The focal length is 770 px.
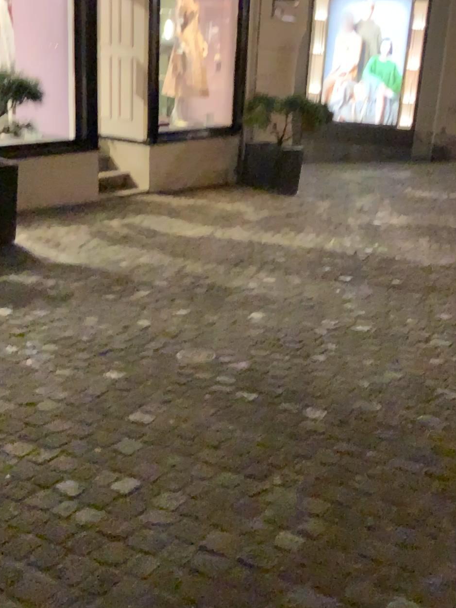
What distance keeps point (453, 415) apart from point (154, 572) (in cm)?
152

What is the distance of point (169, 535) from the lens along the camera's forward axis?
7.23ft

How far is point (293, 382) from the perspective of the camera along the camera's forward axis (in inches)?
133

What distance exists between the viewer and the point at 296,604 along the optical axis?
6.23 feet

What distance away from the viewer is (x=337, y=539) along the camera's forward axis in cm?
220

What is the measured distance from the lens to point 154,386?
3.30 metres

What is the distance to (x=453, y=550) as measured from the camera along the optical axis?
215 centimetres

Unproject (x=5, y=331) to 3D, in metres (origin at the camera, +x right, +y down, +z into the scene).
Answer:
(-1.14, 0.14, 4.00)

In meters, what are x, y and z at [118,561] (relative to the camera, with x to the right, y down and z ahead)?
(-0.29, 0.69, 2.08)

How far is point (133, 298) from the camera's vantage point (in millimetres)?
4707

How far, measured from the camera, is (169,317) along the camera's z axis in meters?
4.35

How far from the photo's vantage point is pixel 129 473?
2.55 meters

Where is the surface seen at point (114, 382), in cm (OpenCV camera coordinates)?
(-49, 34, 333)
